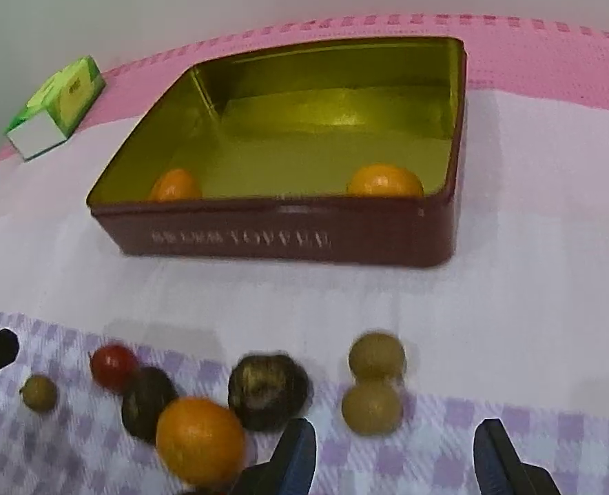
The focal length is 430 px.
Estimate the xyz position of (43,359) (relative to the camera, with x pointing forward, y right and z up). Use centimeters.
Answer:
(26.3, -19.6, -6.9)

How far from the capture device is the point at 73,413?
0.227 m

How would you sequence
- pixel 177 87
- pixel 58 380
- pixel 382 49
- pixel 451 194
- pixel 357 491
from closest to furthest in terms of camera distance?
pixel 357 491 < pixel 451 194 < pixel 58 380 < pixel 382 49 < pixel 177 87

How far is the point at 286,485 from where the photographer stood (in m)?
0.082

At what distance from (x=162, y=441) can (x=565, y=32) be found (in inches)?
18.74

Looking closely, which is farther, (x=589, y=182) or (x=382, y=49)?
(x=382, y=49)

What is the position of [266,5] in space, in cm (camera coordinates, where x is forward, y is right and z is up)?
(46.4, -6.1, 29.8)

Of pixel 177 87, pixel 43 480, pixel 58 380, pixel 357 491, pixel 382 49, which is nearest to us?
pixel 357 491

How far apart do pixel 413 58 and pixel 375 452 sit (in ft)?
0.899

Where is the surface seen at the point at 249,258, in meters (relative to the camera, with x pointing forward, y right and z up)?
(0.254, -0.033, -0.006)

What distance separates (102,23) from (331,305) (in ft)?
1.953

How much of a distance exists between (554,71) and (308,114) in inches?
8.51

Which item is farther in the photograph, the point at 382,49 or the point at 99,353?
the point at 382,49

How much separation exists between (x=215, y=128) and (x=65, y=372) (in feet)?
0.760

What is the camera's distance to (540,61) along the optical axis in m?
0.318

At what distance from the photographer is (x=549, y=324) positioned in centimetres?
17.7

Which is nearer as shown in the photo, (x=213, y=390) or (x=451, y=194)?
(x=451, y=194)

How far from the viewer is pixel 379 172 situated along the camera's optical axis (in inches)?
8.73

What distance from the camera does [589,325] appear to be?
0.557ft

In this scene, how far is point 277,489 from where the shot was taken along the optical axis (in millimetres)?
79

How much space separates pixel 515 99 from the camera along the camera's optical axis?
0.951 feet

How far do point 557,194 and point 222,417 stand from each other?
0.727 feet

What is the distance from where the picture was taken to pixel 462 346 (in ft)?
0.604
